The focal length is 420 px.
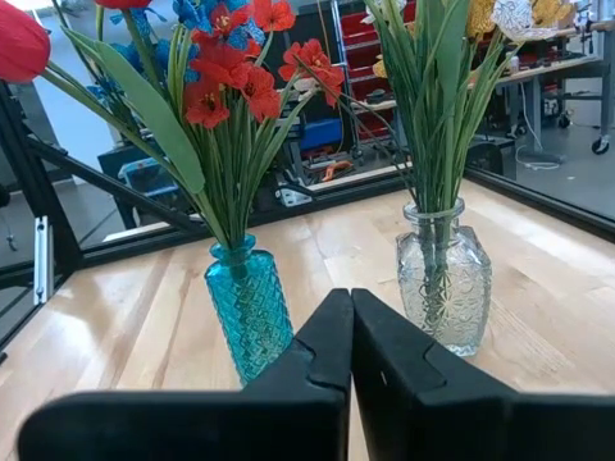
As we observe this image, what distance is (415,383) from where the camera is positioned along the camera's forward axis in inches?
2.37

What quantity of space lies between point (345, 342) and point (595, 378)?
0.303m

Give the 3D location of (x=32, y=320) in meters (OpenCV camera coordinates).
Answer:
(-0.388, 0.128, 0.585)

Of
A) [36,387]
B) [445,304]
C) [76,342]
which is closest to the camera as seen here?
[445,304]

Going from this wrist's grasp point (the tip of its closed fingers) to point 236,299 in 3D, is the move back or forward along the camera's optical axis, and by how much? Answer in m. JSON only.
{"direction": "forward", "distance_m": 0.194}

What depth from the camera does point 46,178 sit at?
689mm

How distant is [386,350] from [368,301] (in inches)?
0.95

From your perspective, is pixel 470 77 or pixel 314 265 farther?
pixel 314 265

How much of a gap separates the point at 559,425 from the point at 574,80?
4715mm

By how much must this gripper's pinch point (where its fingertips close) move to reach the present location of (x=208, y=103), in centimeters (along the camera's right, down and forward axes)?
(-7.1, -9.4, 13.7)

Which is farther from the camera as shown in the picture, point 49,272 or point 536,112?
point 536,112

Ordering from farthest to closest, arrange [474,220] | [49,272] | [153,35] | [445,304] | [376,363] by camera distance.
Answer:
[49,272]
[474,220]
[445,304]
[153,35]
[376,363]

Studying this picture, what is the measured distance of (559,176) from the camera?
3.249 metres

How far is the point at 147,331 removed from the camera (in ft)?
1.605

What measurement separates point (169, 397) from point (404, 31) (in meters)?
0.286

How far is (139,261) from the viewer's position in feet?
2.378

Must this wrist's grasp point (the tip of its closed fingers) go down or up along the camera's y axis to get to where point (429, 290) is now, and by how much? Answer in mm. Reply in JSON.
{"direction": "down", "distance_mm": 25}

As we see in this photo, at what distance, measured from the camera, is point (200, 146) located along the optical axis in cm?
26.1

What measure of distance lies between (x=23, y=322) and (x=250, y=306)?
1.534 ft

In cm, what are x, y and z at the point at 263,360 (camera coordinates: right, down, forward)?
(-3.4, 10.1, 32.1)

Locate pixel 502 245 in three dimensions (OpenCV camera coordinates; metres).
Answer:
(0.238, 0.018, 0.496)

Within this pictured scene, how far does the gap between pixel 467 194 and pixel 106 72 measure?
23.66 inches

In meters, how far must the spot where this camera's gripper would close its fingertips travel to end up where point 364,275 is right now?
0.396

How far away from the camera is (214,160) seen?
0.269 m

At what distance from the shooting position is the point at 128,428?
0.035 metres

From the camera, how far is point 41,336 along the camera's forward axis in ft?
1.758

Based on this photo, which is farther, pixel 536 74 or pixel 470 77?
pixel 536 74
